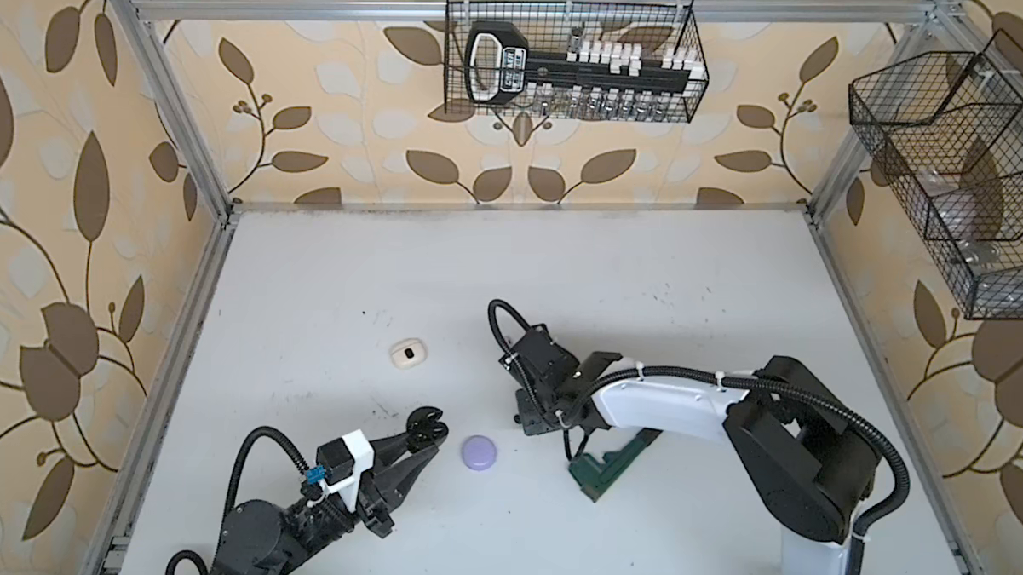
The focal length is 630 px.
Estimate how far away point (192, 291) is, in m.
1.164
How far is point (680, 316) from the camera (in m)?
1.066
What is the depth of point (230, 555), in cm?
56.3
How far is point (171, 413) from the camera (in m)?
0.969
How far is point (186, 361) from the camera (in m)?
1.032
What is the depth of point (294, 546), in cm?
60.6
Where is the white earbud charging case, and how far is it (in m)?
(405, 354), 0.991 m
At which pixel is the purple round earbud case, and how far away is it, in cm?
(479, 453), 90.1 cm
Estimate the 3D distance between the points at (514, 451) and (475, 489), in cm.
7.8
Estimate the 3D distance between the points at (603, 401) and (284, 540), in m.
0.340
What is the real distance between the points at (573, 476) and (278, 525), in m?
0.444
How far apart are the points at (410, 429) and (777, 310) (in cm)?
70.6
